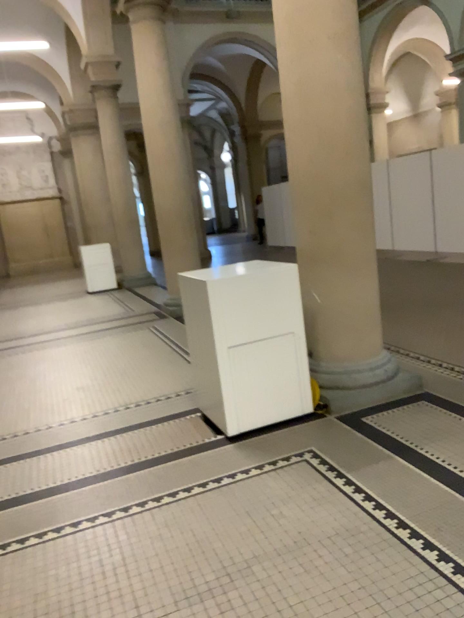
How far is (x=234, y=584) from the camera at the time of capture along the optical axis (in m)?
1.93

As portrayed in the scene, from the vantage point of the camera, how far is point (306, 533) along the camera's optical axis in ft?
7.14

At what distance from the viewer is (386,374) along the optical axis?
11.5 feet

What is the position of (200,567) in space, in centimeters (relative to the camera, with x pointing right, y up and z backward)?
(-13, -103, -205)

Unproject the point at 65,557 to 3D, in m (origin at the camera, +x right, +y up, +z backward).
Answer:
(-0.72, -1.08, -2.23)

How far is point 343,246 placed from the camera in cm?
333

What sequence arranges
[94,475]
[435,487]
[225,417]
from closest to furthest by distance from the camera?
[435,487] < [94,475] < [225,417]

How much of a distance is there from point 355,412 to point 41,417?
2321 mm

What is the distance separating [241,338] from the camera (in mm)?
3123

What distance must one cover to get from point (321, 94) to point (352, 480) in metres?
2.23

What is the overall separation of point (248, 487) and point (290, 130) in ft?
7.03

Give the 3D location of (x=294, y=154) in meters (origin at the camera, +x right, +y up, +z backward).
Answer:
(0.39, 0.97, -3.29)

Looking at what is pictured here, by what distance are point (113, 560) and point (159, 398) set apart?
1.90 metres

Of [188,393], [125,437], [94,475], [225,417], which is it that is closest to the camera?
[94,475]

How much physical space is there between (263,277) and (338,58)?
139cm

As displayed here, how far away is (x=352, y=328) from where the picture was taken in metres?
3.44

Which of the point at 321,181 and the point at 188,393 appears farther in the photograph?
the point at 188,393

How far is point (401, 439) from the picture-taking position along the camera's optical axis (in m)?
2.87

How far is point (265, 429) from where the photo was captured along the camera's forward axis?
128 inches

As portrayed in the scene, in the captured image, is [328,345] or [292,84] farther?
[328,345]

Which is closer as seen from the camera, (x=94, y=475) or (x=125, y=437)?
(x=94, y=475)

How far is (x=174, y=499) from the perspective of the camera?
2.56 metres

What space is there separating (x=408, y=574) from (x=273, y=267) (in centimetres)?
182
